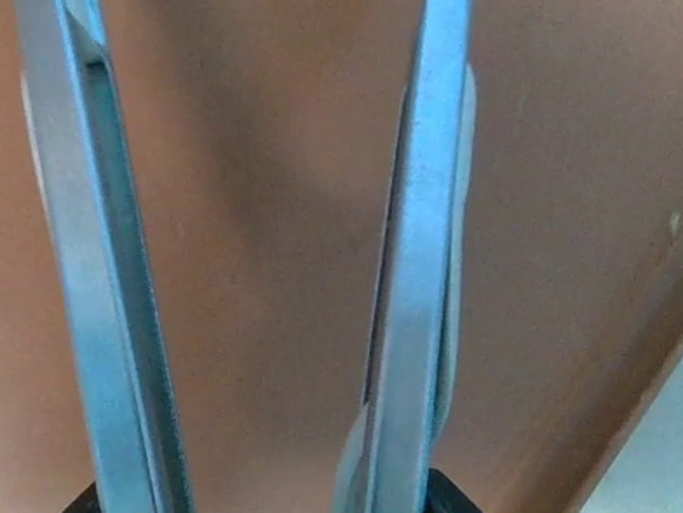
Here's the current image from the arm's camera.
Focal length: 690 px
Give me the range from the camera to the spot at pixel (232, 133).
13.6 centimeters
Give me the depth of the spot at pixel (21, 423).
12.1 centimeters
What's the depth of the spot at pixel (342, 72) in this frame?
14.5 centimeters
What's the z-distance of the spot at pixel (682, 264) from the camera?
17.8 centimeters
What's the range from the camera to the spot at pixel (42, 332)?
12.2 centimeters
